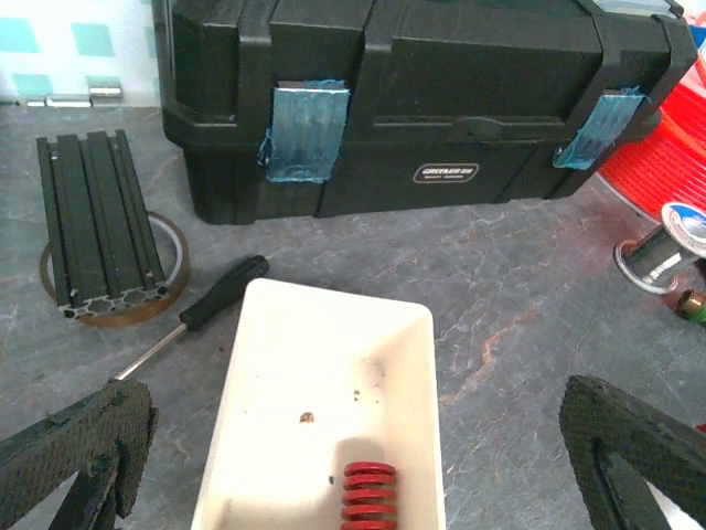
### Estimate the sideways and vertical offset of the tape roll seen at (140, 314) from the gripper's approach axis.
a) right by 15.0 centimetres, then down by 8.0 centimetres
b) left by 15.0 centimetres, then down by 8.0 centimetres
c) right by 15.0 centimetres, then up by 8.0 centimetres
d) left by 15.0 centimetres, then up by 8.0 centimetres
b) left by 15.0 centimetres, then down by 8.0 centimetres

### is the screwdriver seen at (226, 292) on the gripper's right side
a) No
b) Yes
a) No

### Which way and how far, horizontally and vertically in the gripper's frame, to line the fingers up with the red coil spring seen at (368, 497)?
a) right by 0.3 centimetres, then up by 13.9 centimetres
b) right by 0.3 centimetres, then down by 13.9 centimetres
b) right by 0.3 centimetres, then down by 13.9 centimetres

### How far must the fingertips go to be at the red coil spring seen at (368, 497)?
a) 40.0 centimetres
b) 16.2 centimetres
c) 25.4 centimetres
b) 16.2 centimetres

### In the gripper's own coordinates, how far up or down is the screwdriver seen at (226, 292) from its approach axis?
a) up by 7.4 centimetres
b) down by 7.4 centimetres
b) down by 7.4 centimetres

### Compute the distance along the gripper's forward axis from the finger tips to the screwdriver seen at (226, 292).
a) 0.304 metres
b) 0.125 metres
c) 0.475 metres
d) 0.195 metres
d) 0.195 metres

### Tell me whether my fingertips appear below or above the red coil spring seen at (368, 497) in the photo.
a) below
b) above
b) above

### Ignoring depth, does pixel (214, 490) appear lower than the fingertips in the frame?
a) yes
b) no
a) yes

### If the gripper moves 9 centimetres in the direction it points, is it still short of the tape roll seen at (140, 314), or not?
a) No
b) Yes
b) Yes

